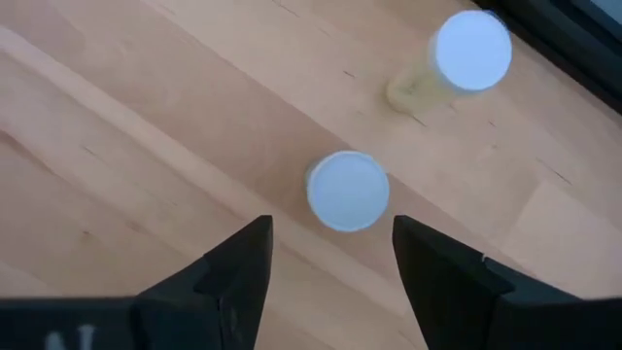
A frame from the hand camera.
the white-capped bottle near (347, 191) aperture needed:
1 inch
the white-capped bottle near (347, 191) depth from viewpoint:
4 inches
